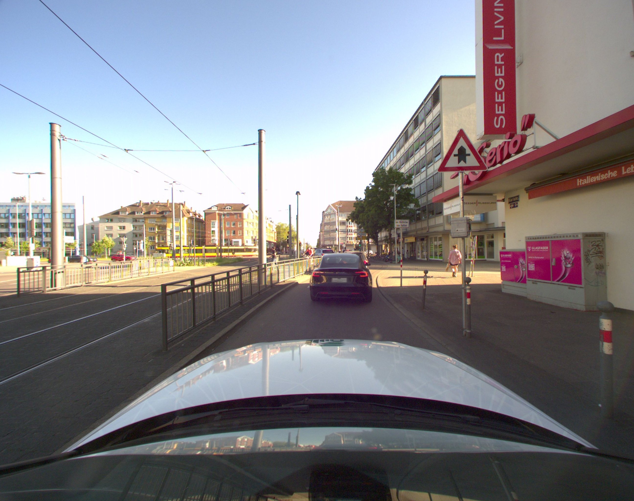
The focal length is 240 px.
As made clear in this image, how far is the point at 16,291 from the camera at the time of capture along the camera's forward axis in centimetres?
943

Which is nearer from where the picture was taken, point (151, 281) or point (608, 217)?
point (608, 217)

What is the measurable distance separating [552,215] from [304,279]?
30.1 feet

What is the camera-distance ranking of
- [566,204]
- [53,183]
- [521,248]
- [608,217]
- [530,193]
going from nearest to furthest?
1. [608,217]
2. [566,204]
3. [530,193]
4. [521,248]
5. [53,183]

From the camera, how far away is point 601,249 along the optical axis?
5.29 m

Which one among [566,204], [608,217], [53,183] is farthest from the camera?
[53,183]

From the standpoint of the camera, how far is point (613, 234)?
5.07m

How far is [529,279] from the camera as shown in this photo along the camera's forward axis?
6.53m

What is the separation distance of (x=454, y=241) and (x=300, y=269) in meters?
20.1

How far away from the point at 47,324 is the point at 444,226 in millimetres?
28238

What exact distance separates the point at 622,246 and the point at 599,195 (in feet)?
3.97

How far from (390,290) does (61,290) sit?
1236cm

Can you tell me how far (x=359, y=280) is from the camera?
21.3 ft

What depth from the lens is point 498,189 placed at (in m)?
7.64

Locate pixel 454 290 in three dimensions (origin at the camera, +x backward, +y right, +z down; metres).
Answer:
(-8.26, 4.63, 1.42)

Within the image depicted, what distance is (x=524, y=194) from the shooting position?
721cm

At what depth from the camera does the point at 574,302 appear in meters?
5.42

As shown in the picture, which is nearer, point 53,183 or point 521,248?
point 521,248

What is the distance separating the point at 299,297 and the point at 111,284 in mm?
9296

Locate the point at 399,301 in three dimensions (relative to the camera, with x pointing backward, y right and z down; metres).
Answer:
(-6.85, 2.25, 1.50)

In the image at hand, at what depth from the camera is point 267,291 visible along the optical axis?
7995mm

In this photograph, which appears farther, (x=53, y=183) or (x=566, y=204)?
(x=53, y=183)

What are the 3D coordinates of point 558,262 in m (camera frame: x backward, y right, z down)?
(-5.75, 5.75, 0.32)
